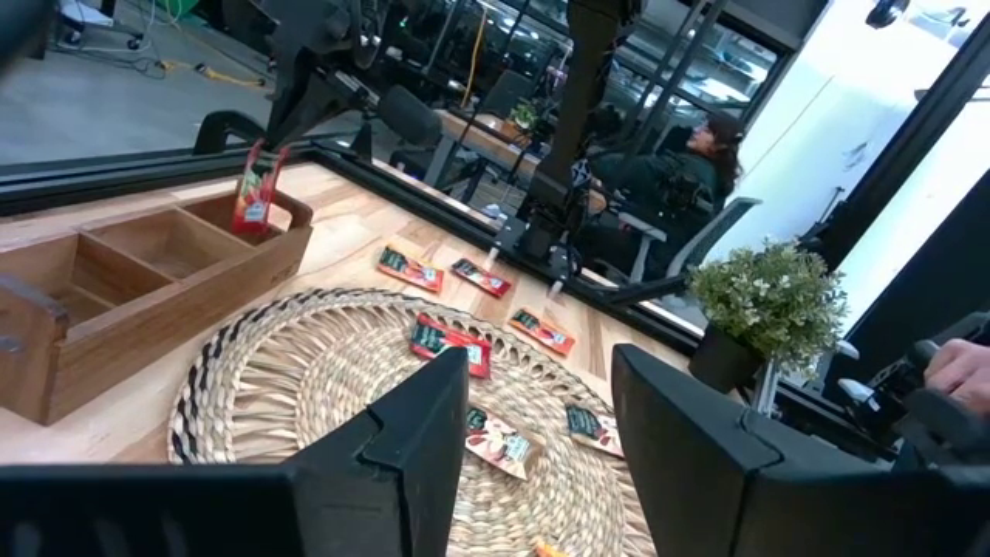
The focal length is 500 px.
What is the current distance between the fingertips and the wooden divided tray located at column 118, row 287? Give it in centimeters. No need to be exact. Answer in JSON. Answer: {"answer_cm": 33}
